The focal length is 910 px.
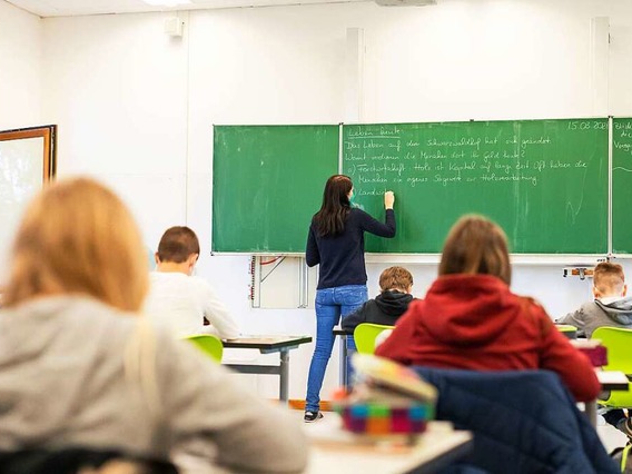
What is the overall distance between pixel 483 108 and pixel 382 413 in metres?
5.40

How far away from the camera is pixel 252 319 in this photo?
7.08 meters

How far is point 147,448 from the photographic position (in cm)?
117

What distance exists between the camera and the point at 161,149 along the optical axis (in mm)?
7310

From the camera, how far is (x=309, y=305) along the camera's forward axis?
6.93 meters

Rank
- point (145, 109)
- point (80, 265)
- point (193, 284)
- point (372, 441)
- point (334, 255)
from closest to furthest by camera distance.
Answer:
point (80, 265)
point (372, 441)
point (193, 284)
point (334, 255)
point (145, 109)

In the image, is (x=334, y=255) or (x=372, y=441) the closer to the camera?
(x=372, y=441)

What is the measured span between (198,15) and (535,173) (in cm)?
296

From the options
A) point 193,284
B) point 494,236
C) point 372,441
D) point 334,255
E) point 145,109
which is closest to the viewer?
point 372,441

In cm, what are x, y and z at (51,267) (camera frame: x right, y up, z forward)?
(-35, -4, 120)

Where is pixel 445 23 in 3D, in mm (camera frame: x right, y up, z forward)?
(962, 1581, 6739)

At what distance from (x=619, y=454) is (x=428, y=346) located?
1383mm

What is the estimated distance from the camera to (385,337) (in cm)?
257

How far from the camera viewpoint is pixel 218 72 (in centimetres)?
720

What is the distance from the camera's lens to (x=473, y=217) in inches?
91.4

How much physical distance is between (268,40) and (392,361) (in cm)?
522

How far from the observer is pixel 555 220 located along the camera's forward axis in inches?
247

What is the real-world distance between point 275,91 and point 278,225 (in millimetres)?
1085

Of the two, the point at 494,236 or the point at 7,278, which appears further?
the point at 494,236

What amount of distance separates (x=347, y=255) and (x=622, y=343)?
2.30 metres

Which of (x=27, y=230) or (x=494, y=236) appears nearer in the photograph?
(x=27, y=230)

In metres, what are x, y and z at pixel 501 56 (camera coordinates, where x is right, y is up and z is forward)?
(1.35, 1.32, 6.62)

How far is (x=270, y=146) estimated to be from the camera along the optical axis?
680 centimetres
